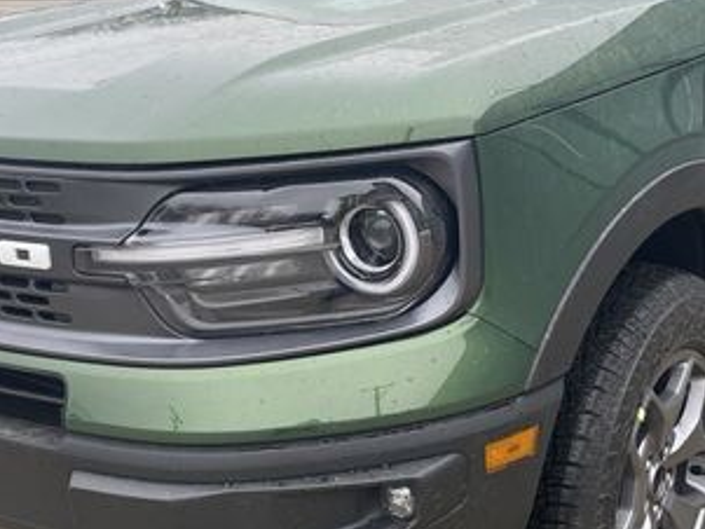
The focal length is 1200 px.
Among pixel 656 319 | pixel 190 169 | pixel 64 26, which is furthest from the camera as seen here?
pixel 64 26

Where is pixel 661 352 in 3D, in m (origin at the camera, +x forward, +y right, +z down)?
(2.23, 0.58, 0.16)

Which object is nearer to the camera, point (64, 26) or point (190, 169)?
point (190, 169)

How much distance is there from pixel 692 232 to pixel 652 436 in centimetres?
49

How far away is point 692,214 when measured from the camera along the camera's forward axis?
2.47 metres

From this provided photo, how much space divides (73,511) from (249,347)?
389mm

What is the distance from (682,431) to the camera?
8.04 ft

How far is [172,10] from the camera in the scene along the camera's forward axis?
2891 millimetres

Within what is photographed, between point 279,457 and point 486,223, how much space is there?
46 centimetres

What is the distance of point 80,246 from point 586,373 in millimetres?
900

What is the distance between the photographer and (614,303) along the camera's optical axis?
2.23 meters

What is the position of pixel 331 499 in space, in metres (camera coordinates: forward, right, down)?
(1.79, -0.03, 0.35)

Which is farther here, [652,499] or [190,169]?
[652,499]

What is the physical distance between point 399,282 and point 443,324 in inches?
3.7

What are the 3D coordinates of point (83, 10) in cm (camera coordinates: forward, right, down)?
(308, -68, -65)

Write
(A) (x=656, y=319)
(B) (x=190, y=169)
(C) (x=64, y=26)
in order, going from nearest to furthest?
(B) (x=190, y=169)
(A) (x=656, y=319)
(C) (x=64, y=26)

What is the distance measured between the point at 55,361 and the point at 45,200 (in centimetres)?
25

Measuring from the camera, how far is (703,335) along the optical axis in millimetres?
2381

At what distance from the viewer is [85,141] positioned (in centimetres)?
182

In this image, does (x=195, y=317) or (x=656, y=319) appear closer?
(x=195, y=317)

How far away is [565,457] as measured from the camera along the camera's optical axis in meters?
2.04

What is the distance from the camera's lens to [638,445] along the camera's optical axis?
7.56ft

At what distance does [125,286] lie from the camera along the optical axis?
1.84 meters
